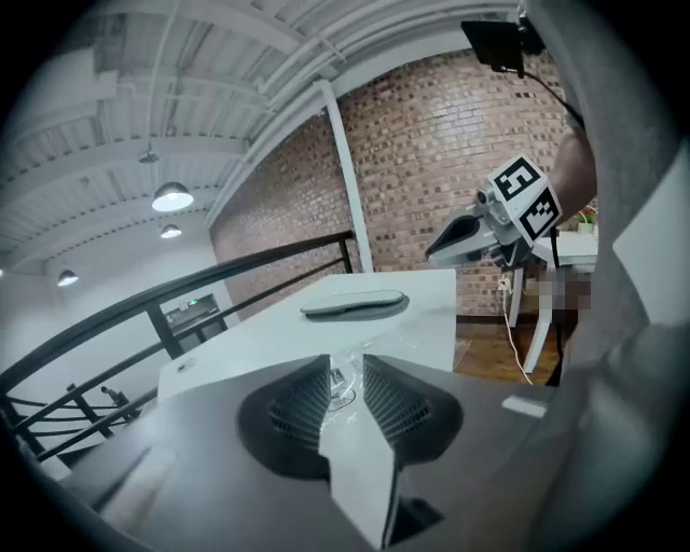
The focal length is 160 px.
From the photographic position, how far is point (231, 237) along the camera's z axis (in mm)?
3441

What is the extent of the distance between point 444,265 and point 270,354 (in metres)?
0.37

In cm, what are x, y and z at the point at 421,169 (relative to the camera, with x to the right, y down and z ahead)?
(61.2, -83.5, 108.2)

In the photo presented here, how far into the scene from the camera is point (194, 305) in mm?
4162

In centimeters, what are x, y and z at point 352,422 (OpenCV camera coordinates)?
(1.0, 17.1, 15.0)

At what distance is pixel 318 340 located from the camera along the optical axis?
333mm

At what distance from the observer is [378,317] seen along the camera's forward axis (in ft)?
1.18

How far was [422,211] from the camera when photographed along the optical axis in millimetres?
1192

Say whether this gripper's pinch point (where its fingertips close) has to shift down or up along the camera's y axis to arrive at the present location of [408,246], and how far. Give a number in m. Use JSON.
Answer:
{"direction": "up", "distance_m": 0.306}

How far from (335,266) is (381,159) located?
47.78 inches

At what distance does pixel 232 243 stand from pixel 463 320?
4.59 m

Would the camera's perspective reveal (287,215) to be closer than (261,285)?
Yes

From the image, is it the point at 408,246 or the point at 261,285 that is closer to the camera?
the point at 408,246

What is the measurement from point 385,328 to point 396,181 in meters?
1.32

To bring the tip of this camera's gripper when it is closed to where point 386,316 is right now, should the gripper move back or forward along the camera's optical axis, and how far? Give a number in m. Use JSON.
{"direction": "forward", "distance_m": 0.245}

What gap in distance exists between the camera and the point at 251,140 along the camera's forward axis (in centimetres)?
206.5

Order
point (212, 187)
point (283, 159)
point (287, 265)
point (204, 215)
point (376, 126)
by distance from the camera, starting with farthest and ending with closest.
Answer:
1. point (204, 215)
2. point (212, 187)
3. point (287, 265)
4. point (283, 159)
5. point (376, 126)

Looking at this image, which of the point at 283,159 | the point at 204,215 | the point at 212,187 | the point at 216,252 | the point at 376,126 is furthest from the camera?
the point at 216,252

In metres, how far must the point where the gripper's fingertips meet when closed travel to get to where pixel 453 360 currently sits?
0.19

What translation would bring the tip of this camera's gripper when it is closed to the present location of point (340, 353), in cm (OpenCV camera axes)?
(-1.4, 8.8, 16.7)

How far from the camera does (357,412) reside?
6.35 inches

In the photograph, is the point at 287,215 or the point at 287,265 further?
the point at 287,265

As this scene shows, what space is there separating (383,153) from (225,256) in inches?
186.18

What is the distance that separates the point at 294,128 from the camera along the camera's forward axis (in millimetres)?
1541

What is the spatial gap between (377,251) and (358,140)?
3.545 ft

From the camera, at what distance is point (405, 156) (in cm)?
110.4

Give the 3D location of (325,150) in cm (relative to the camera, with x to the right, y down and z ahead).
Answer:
(-19.5, -131.4, 145.5)
